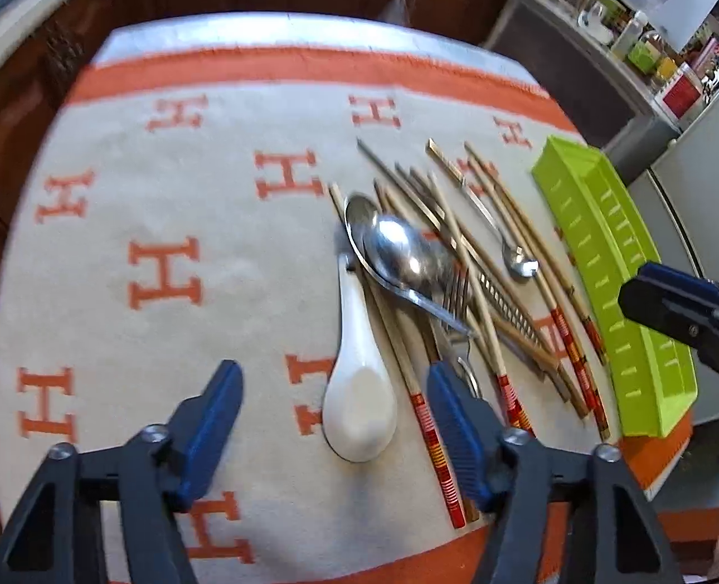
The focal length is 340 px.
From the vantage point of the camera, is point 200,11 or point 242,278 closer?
point 242,278

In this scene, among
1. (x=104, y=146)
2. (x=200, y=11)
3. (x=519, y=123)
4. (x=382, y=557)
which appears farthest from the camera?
(x=200, y=11)

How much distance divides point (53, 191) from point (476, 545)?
0.38m

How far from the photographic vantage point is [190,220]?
0.644ft

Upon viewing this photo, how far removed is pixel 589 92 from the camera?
0.58m

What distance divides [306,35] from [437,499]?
0.47 m

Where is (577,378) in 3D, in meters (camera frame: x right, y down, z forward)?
(0.174, 0.069, 0.227)

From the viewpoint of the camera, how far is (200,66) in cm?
26.1

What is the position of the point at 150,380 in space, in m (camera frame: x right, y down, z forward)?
(-0.110, 0.049, 0.154)

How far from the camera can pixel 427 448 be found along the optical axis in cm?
18.0

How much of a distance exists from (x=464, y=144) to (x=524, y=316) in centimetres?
17.3

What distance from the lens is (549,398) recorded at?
0.21 meters

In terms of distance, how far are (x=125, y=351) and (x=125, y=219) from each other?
0.09m

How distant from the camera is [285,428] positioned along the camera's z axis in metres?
0.17

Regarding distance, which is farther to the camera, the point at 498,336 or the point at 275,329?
the point at 498,336

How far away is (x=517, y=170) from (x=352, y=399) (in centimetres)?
27.8

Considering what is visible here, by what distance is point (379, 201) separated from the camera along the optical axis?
240 mm

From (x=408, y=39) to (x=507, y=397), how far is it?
1.521 ft

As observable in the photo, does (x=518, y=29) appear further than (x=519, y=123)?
Yes

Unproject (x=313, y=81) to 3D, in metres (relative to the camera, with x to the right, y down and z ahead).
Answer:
(-0.041, -0.202, 0.283)

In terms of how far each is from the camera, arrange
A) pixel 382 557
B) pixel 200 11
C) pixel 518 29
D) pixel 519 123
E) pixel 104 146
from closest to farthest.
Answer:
1. pixel 382 557
2. pixel 104 146
3. pixel 519 123
4. pixel 200 11
5. pixel 518 29

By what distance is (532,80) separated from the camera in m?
0.46

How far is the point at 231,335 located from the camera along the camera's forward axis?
0.18m
